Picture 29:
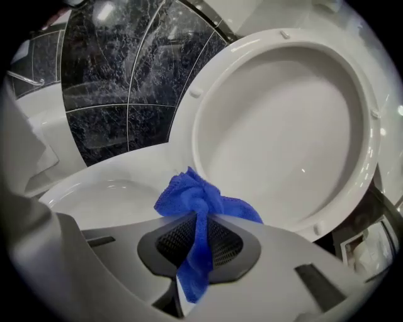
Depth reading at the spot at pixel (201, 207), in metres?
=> Approximately 0.106 m
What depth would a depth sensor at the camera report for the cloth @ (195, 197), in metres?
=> Approximately 0.112 m
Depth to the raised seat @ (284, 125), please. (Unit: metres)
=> Approximately 0.117 m
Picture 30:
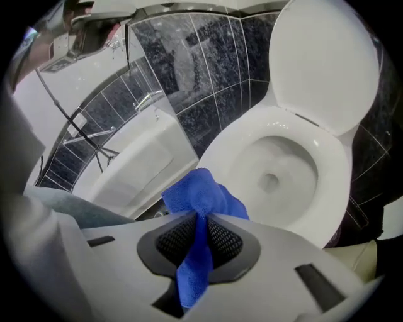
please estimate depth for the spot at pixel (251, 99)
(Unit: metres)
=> Approximately 0.587 m
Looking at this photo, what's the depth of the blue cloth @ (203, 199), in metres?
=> Approximately 0.107 m
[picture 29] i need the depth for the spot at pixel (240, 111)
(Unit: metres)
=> Approximately 0.147 m
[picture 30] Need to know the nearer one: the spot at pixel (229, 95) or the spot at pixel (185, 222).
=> The spot at pixel (185, 222)
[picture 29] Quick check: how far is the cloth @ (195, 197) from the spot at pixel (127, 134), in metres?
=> Approximately 0.453 m
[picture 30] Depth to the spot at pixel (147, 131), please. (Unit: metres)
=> Approximately 0.452 m
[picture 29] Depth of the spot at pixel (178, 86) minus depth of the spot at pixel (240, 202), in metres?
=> Approximately 0.243 m
